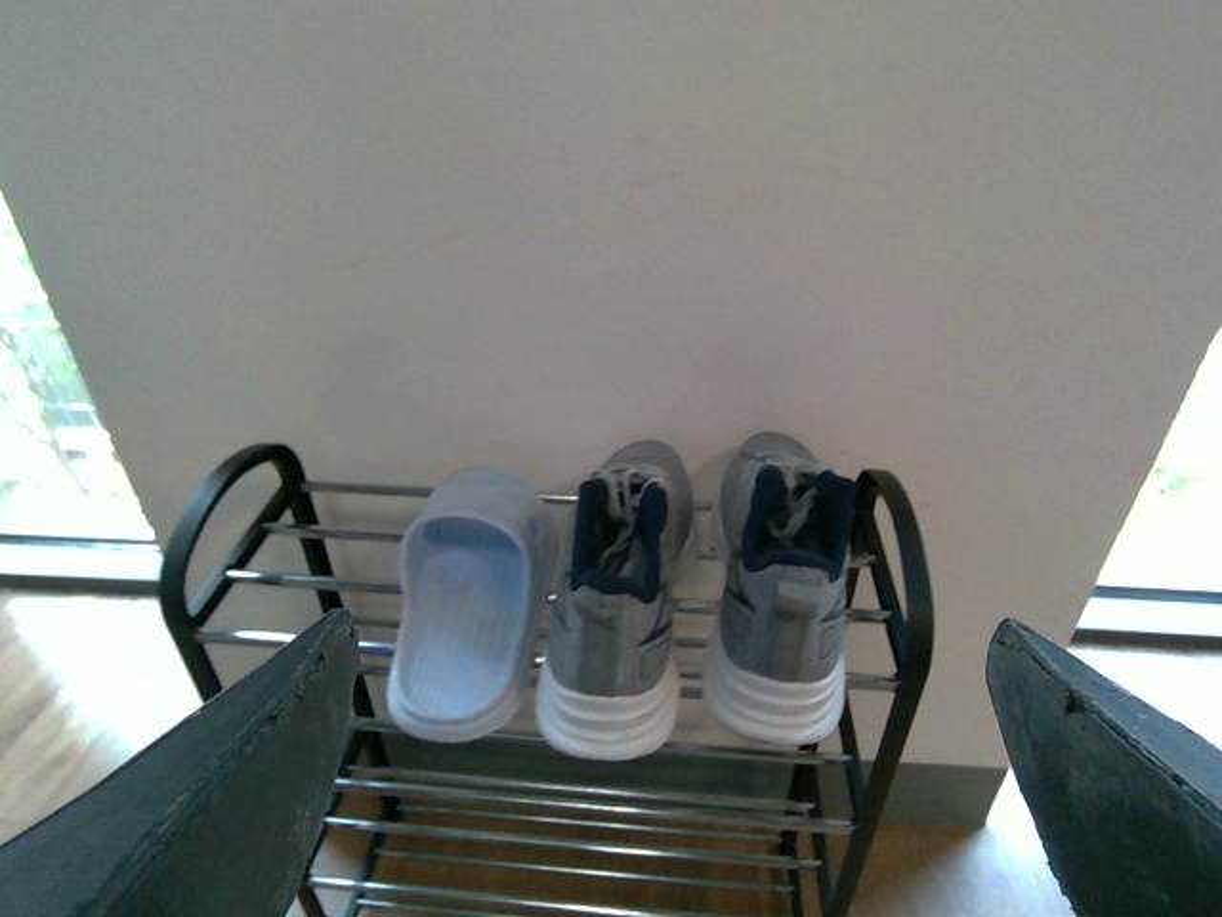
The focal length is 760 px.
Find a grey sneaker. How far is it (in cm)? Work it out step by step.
Location: (774, 663)
Endpoints: (726, 583), (844, 594)
Size in the image = sqrt((844 - 726)^2 + (594 - 583)^2) = 119 px
Actual size: about 6.7 cm
Depth = focal length * actual size / size in the image = 760 * 6.7 / 119 = 42.8 cm
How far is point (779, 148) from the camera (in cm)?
50.8
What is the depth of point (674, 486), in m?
0.540
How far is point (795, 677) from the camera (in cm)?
42.4
